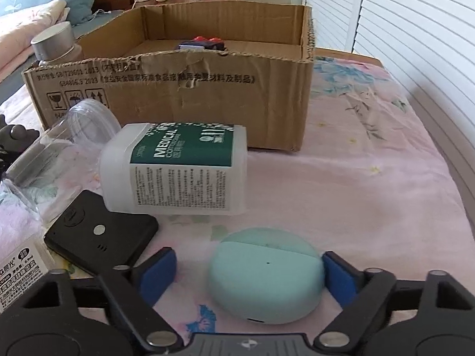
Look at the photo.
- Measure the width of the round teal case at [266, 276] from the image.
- 5.2 cm.
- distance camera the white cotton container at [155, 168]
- 14.9 cm.
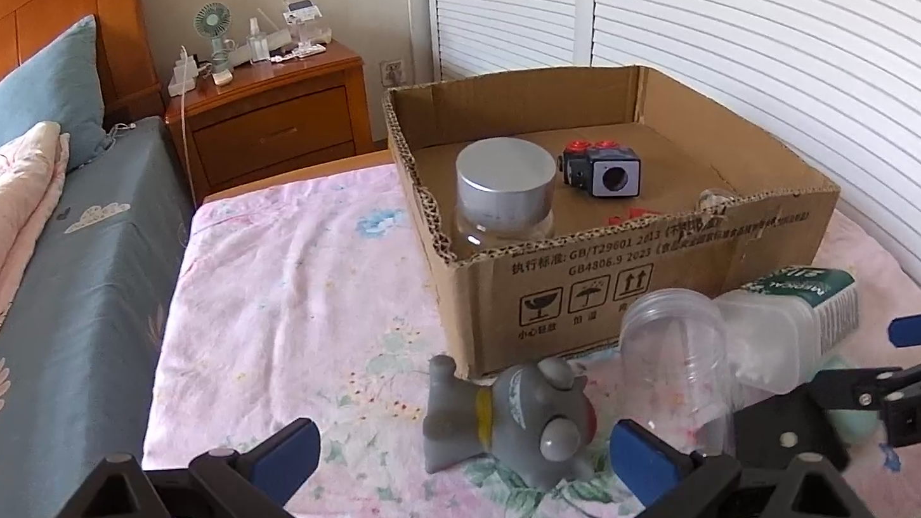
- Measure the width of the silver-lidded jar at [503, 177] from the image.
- 3.7 cm.
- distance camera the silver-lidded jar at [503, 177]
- 17.4 cm.
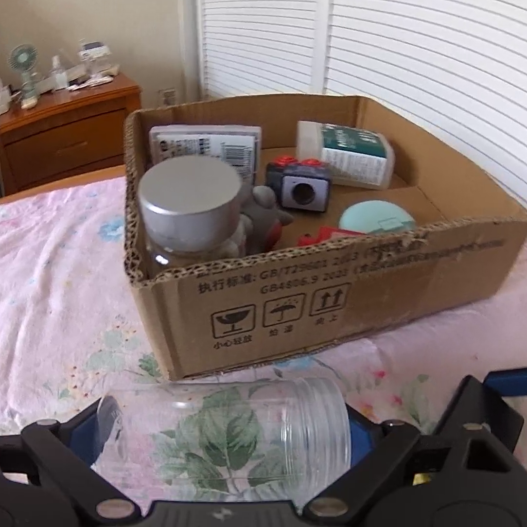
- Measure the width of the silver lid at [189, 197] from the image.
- 3.8 cm.
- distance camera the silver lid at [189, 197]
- 12.7 cm.
